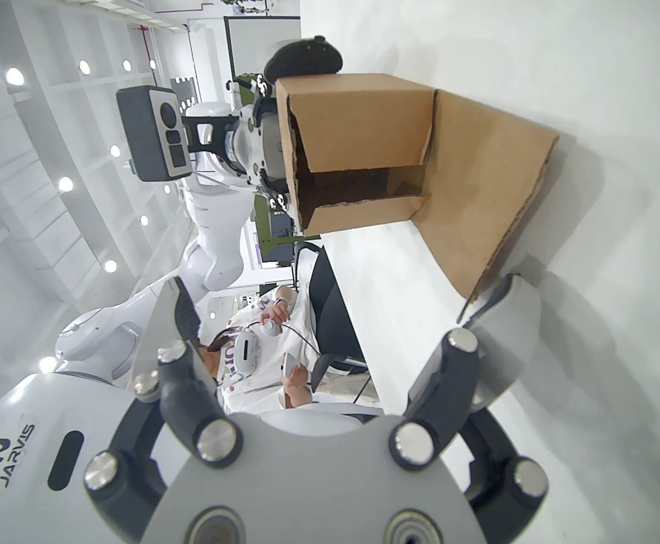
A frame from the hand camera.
Using depth, how far is the spot at pixel x=168, y=17 from the spot at pixel x=499, y=54 (metres)?
7.444
What's the camera's distance to the spot at pixel x=174, y=165 (metres)?
0.196
What's the distance between the spot at pixel x=423, y=119 and the spot at pixel x=504, y=100 (metres)?
0.045
The spot at pixel x=534, y=285 and the spot at pixel x=333, y=322: which is further from the camera?
spot at pixel x=333, y=322
What depth does the camera see the spot at pixel x=168, y=17 at (metres)?
4.480
For this image, is the camera closer to the spot at pixel x=504, y=100 or not, when compared with the spot at pixel x=423, y=119?
yes
